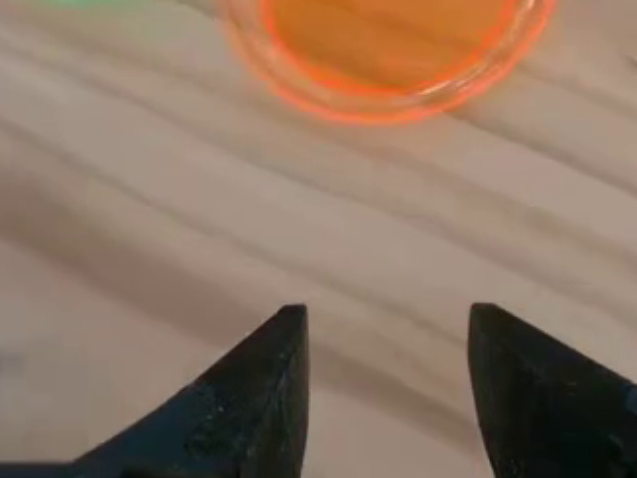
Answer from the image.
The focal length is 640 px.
If I'm looking through this camera, how far away is the spot at pixel <608, 231>, in mm? No need to be exact.
about 267 millimetres

Please give distance of the spot at pixel <132, 42> from the spot at pixel <547, 117>. I need it in mm. No need to be exact.
about 206 millimetres

How far is the spot at pixel <175, 109> from me, looking through this camera, in mm? No need to be exact.
about 315 millimetres

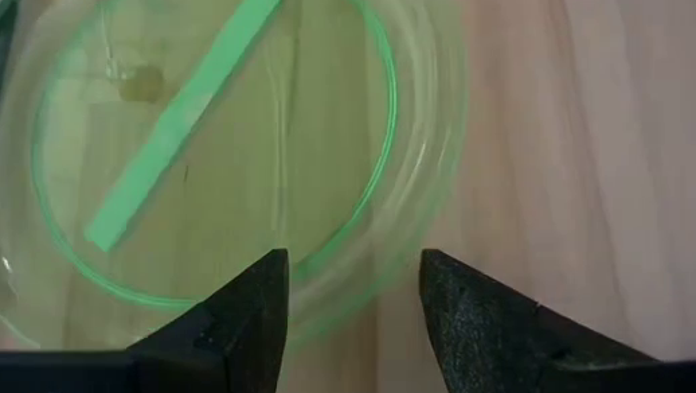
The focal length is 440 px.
If I'm looking through this camera, how far away is the spot at pixel <667, 288>, in mm? No need to be exact.
about 104 millimetres

Please give distance of the spot at pixel <634, 182> from the spot at pixel <183, 241>. I need it in mm. No need to be exact.
about 120 millimetres

How far is the spot at pixel <270, 171> from me, looking through this camera, in mm? No need to be exact.
about 124 millimetres

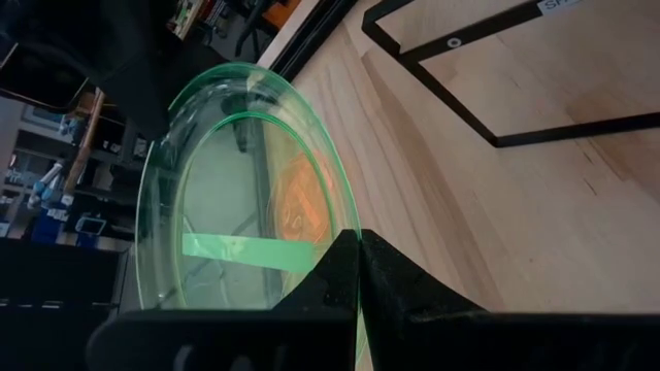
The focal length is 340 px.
If I'm looking through this camera, how far away is the spot at pixel <509, 291>, in mm? No need to be exact.
about 255 millimetres

Please give distance of the spot at pixel <31, 282> from the spot at pixel <27, 149>. I need it in mm. No need to be exact.
about 1465 millimetres

How far is the spot at pixel <31, 282> from me, looking through this camera, in mm? No need to be exact.
about 3637 millimetres

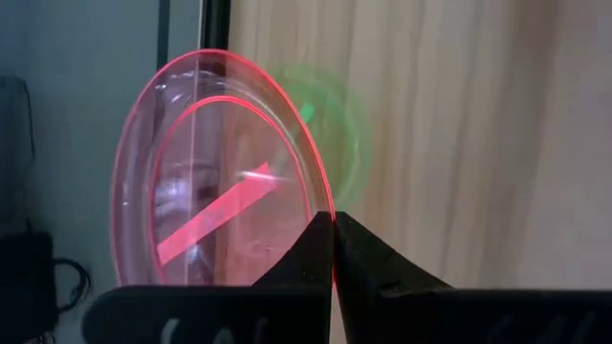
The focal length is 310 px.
If I'm looking through this camera, how far away is the spot at pixel <415, 149>, in mm? No need to be exact.
about 243 millimetres

Please give distance of the spot at pixel <557, 35> from the spot at pixel <448, 32>. I need it in mm. No need to be exact.
about 68 millimetres

How far is the spot at pixel <485, 226> from me, looking through this camera, in mm? No need to be exact.
about 226 millimetres

